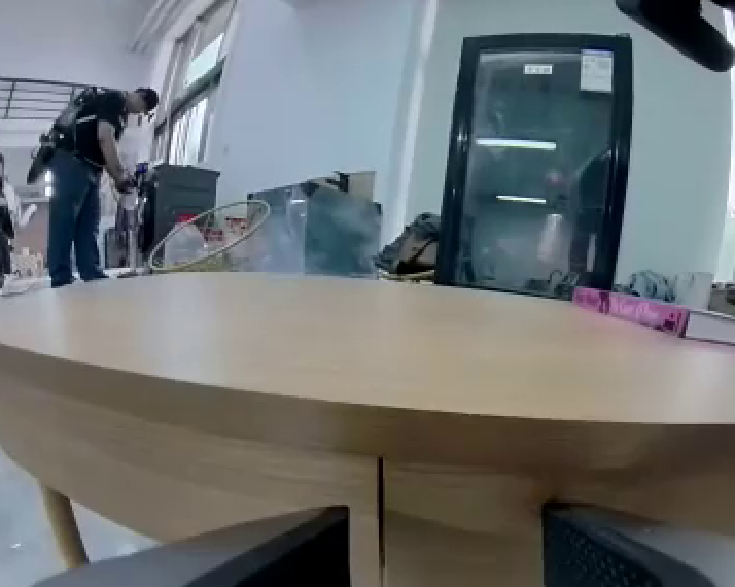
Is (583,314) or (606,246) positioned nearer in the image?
(583,314)

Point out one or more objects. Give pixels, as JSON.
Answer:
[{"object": "drawer", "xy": [466, 571]}]

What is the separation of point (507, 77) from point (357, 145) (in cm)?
144.1

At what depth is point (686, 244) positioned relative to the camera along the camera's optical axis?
0.97m

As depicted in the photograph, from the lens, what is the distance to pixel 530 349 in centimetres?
11.2

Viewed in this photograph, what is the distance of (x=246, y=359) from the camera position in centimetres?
10.8

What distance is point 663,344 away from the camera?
0.543 ft

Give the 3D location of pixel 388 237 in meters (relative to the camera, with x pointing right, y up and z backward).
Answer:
(0.111, 0.317, -1.803)

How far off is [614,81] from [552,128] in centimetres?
17.1

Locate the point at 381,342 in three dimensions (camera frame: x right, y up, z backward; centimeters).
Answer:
(0.6, -2.2, -13.7)

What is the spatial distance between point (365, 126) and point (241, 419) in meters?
2.09

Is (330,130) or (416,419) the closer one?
(416,419)

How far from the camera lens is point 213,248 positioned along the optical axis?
174.8 centimetres

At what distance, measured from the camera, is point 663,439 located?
0.178 feet

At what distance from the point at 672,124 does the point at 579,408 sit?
183.4 centimetres

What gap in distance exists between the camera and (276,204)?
1.51 metres

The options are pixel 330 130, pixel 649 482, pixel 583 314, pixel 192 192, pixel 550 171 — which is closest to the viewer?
pixel 649 482

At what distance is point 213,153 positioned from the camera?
10.501 feet
